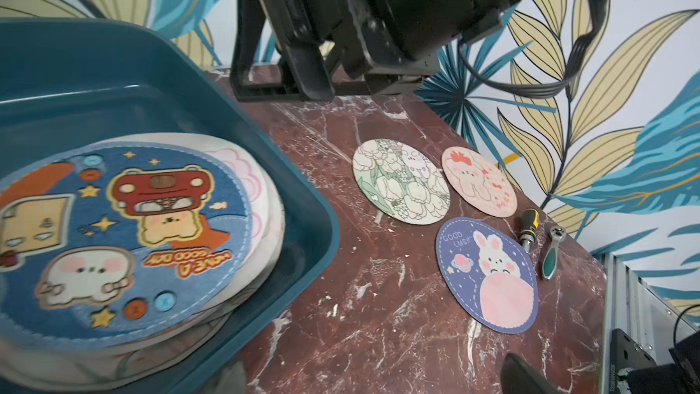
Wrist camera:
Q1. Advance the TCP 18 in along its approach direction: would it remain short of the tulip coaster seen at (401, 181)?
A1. No.

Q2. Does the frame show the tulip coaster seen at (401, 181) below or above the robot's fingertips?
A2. Above.

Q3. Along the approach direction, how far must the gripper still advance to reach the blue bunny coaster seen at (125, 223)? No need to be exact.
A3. 5 in.

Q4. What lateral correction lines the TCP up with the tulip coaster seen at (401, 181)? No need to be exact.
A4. Right by 2 in.

